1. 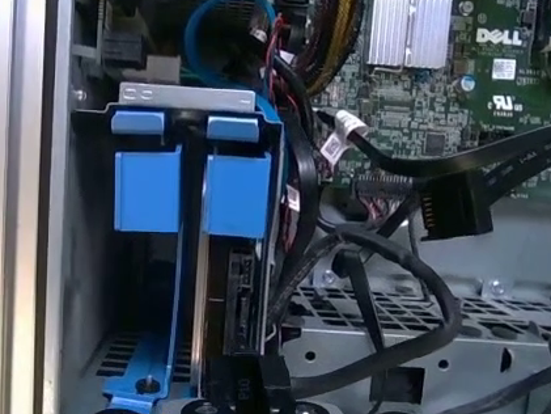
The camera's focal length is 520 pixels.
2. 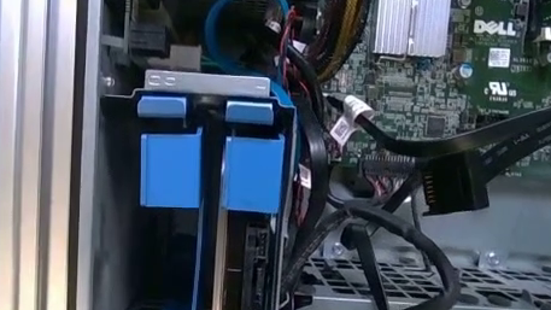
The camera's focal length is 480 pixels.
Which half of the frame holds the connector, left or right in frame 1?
Right.
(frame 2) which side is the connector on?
Right.
